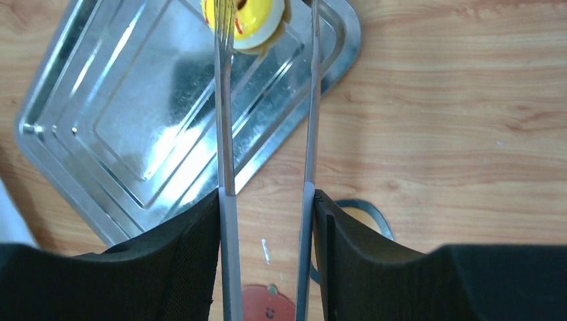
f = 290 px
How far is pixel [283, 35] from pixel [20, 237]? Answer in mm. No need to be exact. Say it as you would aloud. four hundred six millimetres
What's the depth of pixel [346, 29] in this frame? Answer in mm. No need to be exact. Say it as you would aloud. two hundred twenty-six millimetres
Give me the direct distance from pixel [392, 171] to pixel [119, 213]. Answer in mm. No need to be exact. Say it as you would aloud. two hundred ninety-six millimetres
